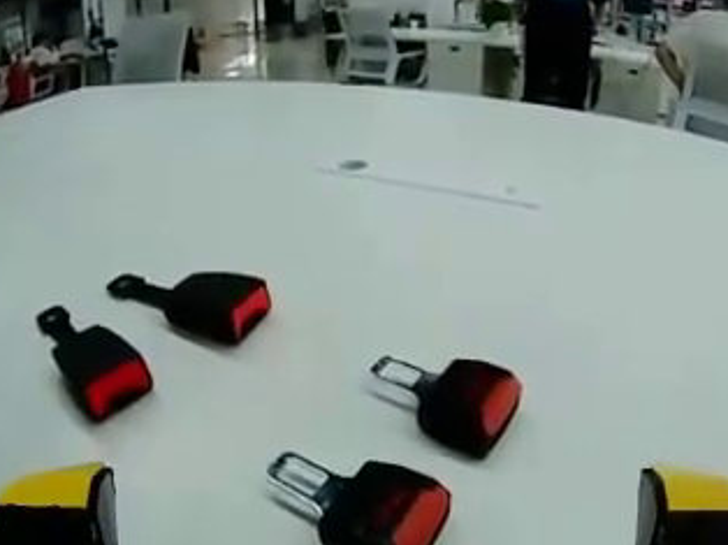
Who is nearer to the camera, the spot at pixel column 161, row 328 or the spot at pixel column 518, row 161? the spot at pixel column 161, row 328
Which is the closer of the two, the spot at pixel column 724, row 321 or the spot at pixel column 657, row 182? the spot at pixel column 724, row 321
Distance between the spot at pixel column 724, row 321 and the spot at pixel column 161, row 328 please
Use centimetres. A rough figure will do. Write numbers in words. forty-eight centimetres
